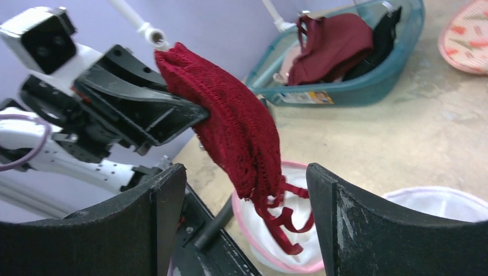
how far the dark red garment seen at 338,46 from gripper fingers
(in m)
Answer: 0.41 m
